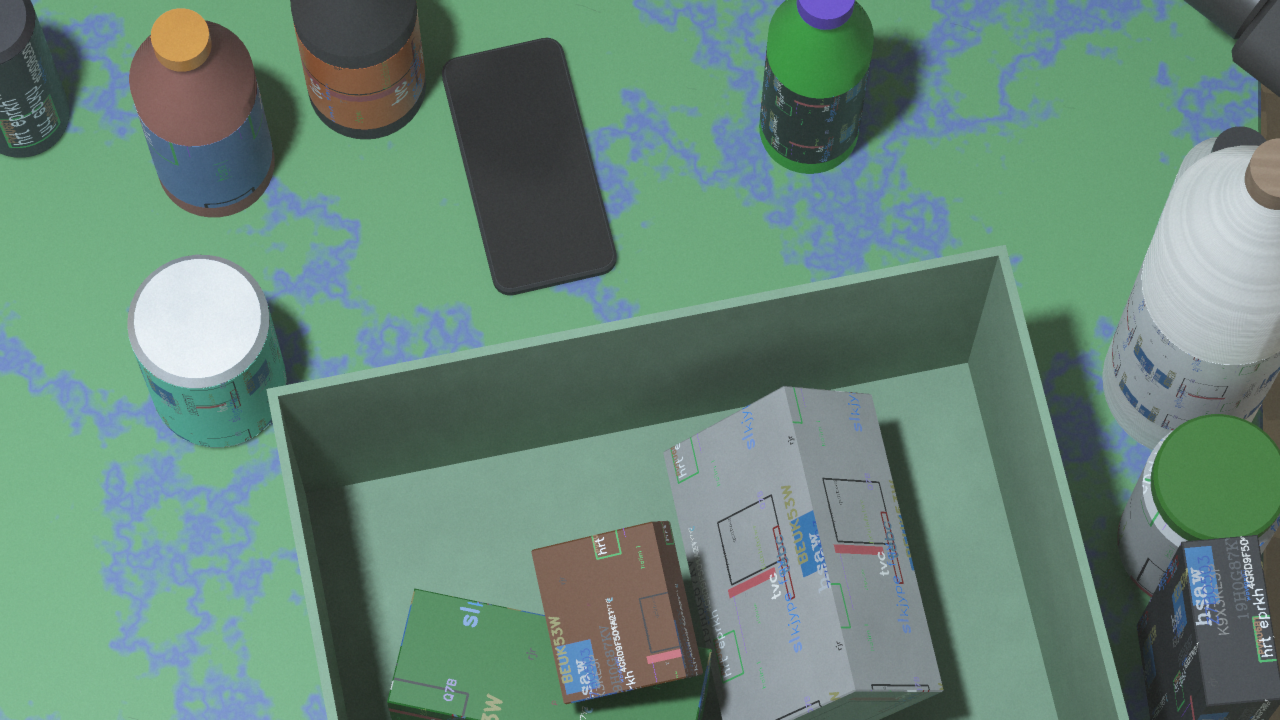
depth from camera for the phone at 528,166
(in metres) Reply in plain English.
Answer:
About 1.99 meters.
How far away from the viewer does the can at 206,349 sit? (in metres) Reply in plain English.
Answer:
Close to 1.84 meters.
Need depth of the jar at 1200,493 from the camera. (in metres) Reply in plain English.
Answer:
About 1.81 meters.
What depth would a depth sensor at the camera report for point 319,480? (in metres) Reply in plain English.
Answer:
1.91 meters or so.
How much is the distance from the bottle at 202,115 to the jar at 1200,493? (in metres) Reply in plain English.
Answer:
My estimate is 0.55 meters.
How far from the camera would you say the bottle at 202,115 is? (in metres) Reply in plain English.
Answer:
Approximately 1.86 meters.
